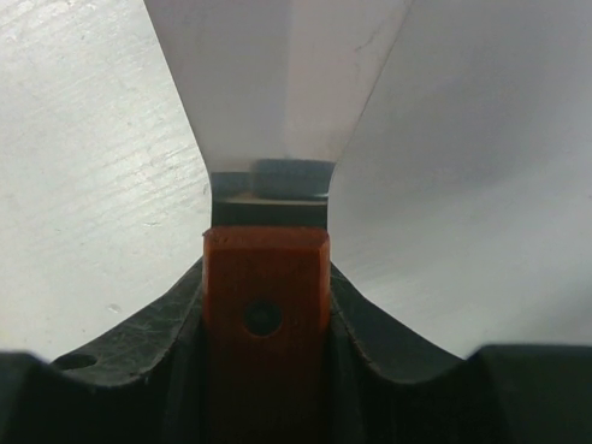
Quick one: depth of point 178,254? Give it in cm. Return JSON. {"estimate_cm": 18.4}
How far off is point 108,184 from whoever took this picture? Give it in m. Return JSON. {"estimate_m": 0.171}
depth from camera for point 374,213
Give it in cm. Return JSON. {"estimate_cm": 17.4}
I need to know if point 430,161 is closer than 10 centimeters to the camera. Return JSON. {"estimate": false}
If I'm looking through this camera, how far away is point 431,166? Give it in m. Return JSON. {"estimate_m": 0.165}
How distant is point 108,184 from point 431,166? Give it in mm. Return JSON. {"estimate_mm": 105}
